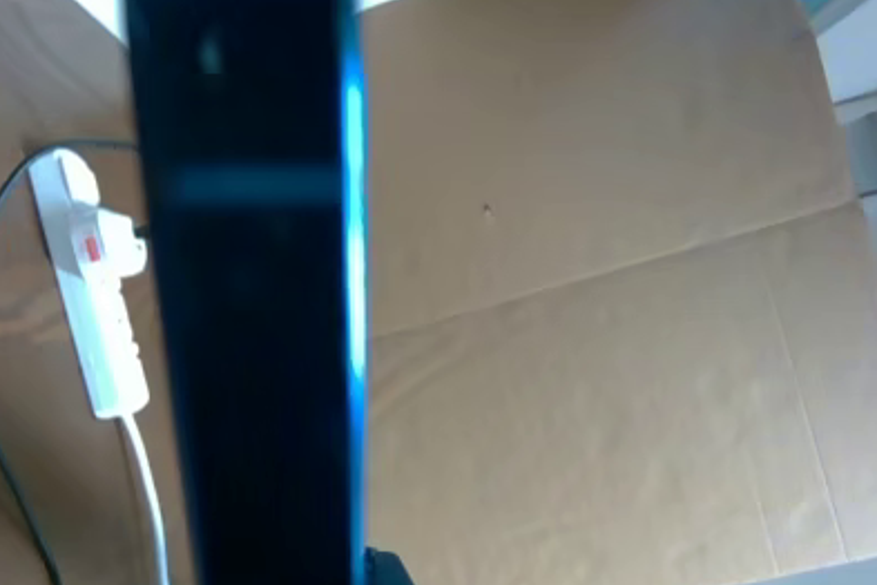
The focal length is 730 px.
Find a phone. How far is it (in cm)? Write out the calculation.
Pixel: (251, 313)
Endpoints: (163, 336), (350, 327)
Size in the image = √((350 - 163)² + (336 - 327)²) = 187 px
True size ≈ 1.3 cm
Distance = focal length · true size / size in the image = 730 · 1.3 / 187 = 5.1 cm
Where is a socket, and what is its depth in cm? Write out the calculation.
Pixel: (99, 289)
Endpoints: (70, 151), (141, 409)
Size in the image = √((141 - 70)² + (409 - 151)²) = 268 px
True size ≈ 20.3 cm
Distance = focal length · true size / size in the image = 730 · 20.3 / 268 = 55.3 cm
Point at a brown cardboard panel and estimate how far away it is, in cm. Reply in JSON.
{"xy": [617, 313], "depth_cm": 87.6}
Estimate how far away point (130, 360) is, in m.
0.564
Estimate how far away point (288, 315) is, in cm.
4.9
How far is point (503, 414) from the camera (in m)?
0.904
